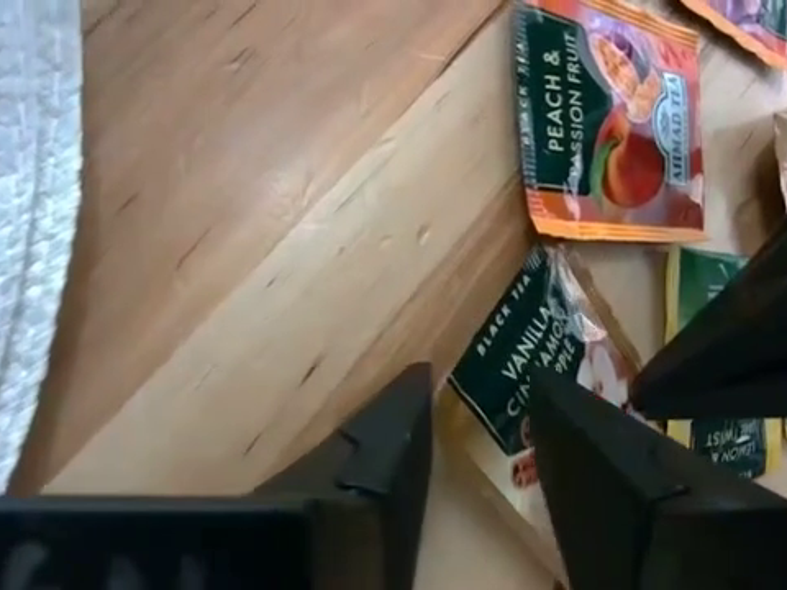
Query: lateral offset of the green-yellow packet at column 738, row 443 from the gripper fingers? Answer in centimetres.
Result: Right: 8.5 cm.
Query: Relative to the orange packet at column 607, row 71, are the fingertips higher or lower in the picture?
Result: Lower.
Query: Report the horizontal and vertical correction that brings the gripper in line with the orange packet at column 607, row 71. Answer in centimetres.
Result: Right: 3.1 cm, up: 6.4 cm.
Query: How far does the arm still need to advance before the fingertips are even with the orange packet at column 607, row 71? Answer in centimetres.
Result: 4.8 cm.
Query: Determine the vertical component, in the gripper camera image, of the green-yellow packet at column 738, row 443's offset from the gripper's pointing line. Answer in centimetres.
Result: Down: 4.6 cm.
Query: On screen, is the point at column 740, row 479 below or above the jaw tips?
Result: Below.
